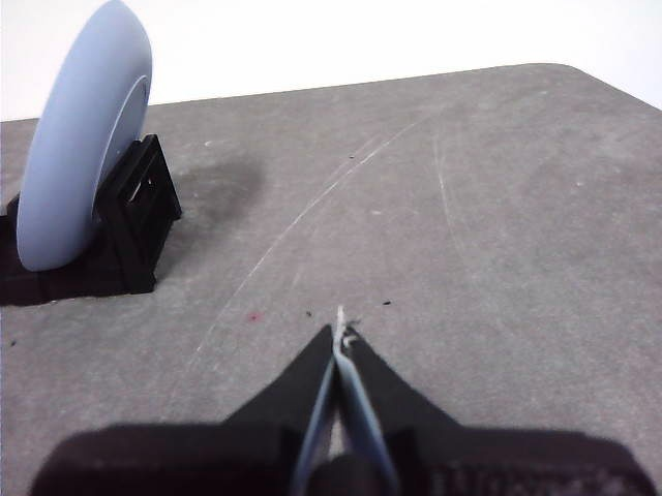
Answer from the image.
### Compute the depth of the point at (x=507, y=229) in camera coordinates.
(a) 38 centimeters
(b) 20 centimeters
(a) 38 centimeters

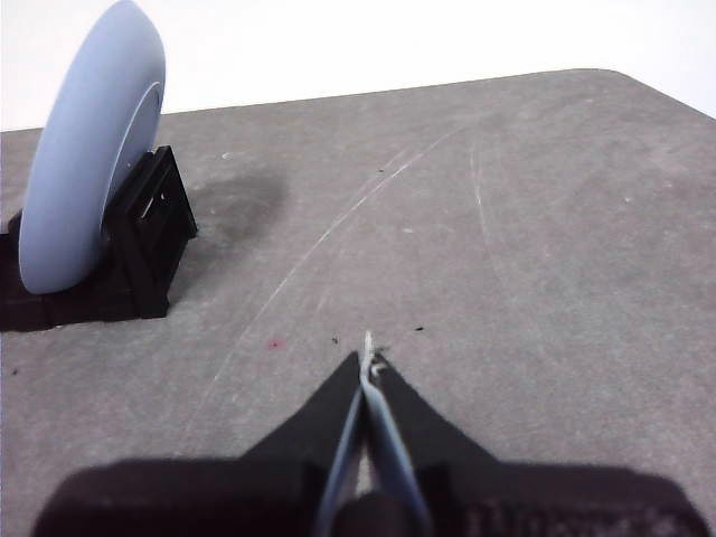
### Compute the depth of the point at (x=31, y=317) in camera coordinates.
(a) 34 centimeters
(b) 342 centimeters
(c) 158 centimeters
(d) 73 centimeters
(a) 34 centimeters

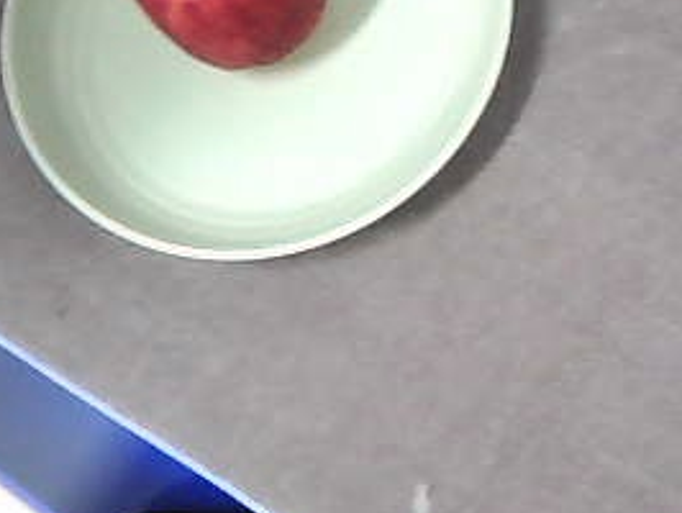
### Compute the depth of the point at (x=242, y=311) in camera coordinates.
(a) 9 centimeters
(b) 20 centimeters
(c) 45 centimeters
(c) 45 centimeters

